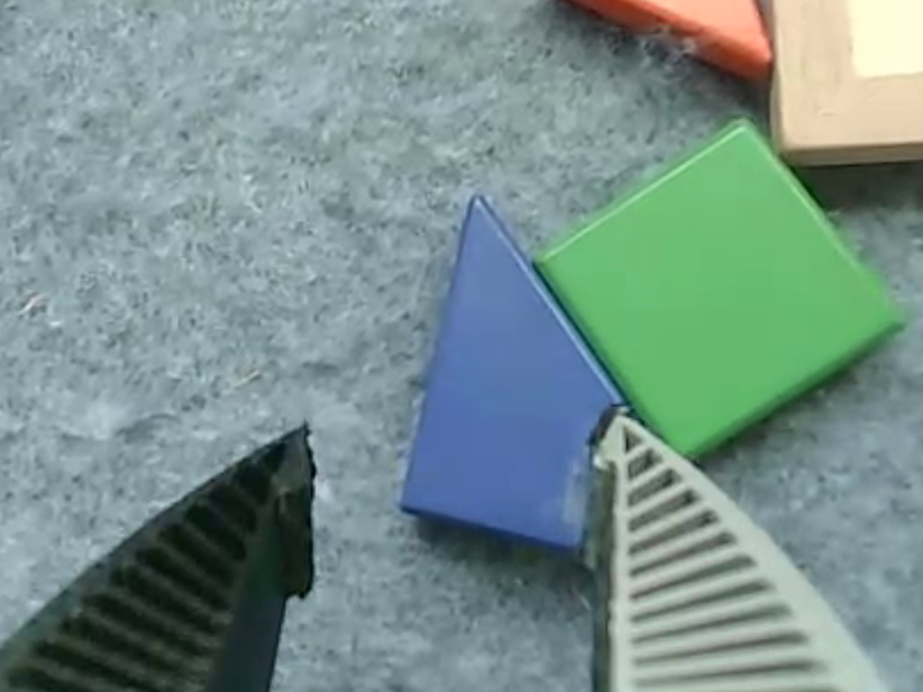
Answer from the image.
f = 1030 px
### Turn the picture a quarter turn counterclockwise: would the green square be below or above the blue triangle?
Above

### If the blue triangle and the green square traded places in a tray, with the green square moving to where the blue triangle is, which way in the image would the green square move, right or left?
Left

